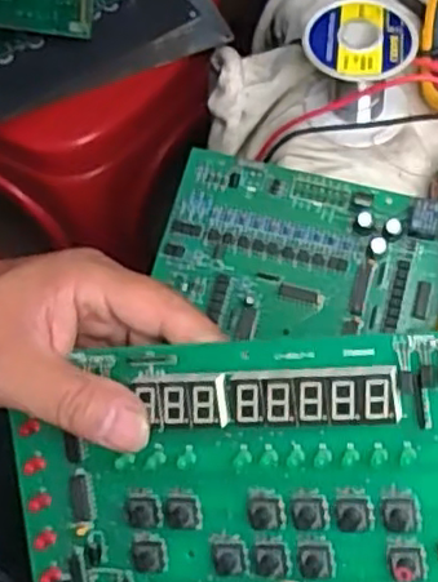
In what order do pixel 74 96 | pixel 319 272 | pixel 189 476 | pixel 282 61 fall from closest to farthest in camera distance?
1. pixel 189 476
2. pixel 319 272
3. pixel 282 61
4. pixel 74 96

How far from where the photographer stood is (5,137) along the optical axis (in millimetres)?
744

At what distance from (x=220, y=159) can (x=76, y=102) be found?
1.158 feet

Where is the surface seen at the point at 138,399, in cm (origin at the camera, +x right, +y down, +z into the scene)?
(-3.1, 4.2, 32.5)

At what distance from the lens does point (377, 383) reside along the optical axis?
0.940 feet

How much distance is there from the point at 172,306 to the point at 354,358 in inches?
3.12

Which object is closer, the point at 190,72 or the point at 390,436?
the point at 390,436

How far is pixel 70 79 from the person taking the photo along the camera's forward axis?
0.69 meters

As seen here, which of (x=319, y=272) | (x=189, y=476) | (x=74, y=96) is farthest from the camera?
(x=74, y=96)

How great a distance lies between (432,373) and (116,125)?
1.738 feet

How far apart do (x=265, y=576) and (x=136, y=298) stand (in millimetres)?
122

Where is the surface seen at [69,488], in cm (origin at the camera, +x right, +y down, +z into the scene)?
(-6.2, 8.2, 35.9)

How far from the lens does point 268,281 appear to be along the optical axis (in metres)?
0.41

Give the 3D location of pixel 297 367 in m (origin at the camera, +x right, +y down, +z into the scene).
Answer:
(0.031, 0.029, 0.305)

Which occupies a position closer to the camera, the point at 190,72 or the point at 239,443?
the point at 239,443

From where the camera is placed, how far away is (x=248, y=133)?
1.677 feet

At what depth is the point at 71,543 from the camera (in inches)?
14.35

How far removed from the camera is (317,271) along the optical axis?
1.354 feet

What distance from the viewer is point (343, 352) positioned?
297mm

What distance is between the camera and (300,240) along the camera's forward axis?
415mm

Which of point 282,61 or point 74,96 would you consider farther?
point 74,96

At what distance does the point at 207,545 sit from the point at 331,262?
0.497 ft
